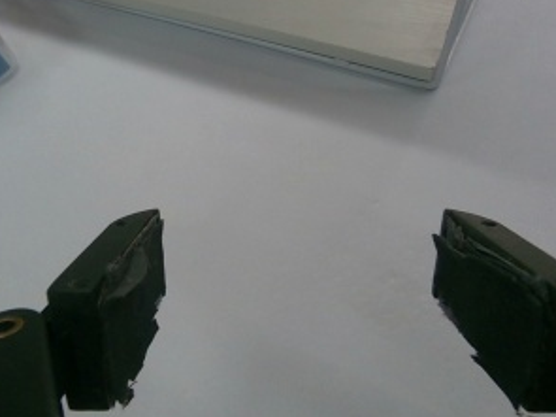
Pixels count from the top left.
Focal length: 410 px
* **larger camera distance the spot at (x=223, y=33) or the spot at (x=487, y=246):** The spot at (x=223, y=33)
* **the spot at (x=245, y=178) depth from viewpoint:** 225 millimetres
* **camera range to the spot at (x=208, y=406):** 167 millimetres
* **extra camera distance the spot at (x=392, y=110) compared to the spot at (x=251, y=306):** 53 millimetres
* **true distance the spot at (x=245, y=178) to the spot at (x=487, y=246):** 155 millimetres
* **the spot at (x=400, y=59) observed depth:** 242 millimetres
